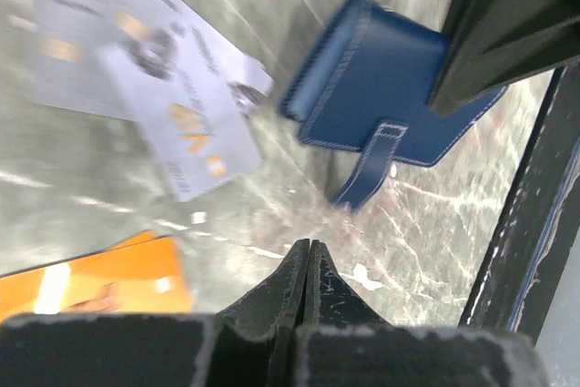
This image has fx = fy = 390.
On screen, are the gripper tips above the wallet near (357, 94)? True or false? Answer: false
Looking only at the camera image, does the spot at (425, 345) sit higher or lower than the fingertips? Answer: lower
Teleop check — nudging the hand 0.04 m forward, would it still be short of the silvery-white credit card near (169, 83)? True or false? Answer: true
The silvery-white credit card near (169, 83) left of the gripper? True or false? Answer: true
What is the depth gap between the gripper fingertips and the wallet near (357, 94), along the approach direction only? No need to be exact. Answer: 0.09 m
